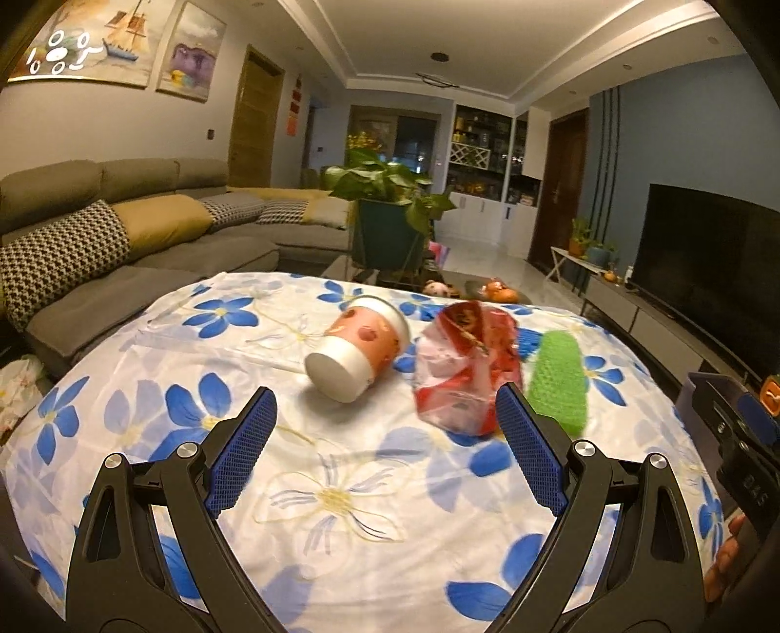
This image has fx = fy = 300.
0.4 feet of clearance, enough for the paper cup at pixel column 364, row 341? Reply YES or NO.
YES
I want the one farther from the camera, the paper cup at pixel column 364, row 341 or the potted plant at pixel column 578, row 242.
the potted plant
